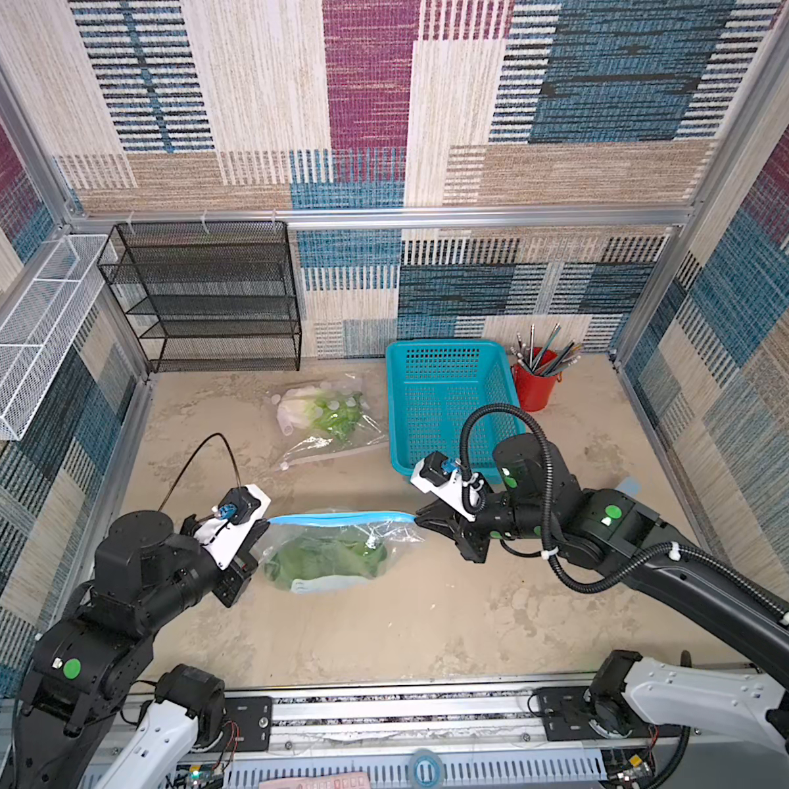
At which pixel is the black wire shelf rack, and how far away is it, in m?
(231, 284), 1.100 m
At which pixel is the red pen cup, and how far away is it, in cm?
(536, 387), 109.4 cm
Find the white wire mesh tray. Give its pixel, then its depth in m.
(3, 394), 0.718 m
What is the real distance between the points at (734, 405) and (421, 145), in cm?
72.2
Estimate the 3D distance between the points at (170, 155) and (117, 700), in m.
0.831
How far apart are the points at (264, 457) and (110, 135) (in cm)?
64.2
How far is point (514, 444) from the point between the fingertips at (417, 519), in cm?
20.2
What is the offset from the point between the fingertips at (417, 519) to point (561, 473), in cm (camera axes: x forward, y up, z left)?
-16.4, 8.6, -13.8
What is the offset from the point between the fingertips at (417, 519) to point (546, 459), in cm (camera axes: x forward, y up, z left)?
-17.9, 10.2, -11.7
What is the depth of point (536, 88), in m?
0.798
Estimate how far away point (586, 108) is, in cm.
82.9
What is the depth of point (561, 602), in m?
0.864
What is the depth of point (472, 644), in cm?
82.7
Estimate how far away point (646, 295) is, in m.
1.100
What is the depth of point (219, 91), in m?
0.792
